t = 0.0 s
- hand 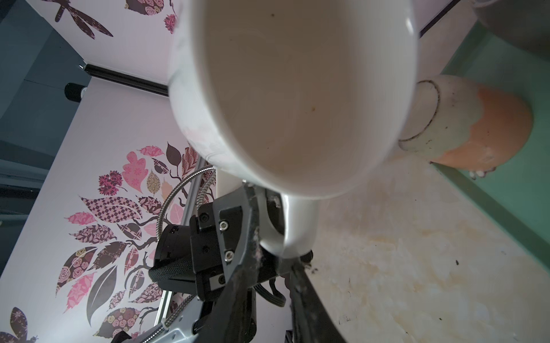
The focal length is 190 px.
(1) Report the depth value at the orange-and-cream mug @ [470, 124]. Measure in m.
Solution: 0.187 meters
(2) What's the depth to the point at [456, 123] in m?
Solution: 0.188 meters
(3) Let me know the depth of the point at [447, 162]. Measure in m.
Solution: 0.224 meters
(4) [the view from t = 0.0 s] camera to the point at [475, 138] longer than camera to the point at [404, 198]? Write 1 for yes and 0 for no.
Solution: 0
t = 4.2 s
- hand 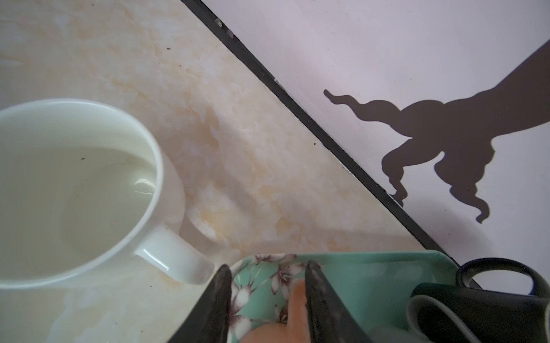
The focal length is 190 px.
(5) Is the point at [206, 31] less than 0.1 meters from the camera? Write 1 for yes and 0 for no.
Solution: 0
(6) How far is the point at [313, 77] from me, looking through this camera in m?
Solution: 0.266 meters
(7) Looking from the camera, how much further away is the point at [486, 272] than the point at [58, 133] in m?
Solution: 0.176 meters
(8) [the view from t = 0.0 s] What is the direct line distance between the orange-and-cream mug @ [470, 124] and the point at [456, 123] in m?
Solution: 0.013 meters
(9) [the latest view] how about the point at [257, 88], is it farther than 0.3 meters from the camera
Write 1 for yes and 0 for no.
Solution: 0
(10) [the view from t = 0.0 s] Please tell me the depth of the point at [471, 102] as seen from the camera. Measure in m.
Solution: 0.185 meters
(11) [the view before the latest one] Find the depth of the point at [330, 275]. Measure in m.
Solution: 0.493 meters
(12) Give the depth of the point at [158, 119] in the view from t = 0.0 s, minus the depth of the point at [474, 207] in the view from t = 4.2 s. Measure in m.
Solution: 0.532 meters
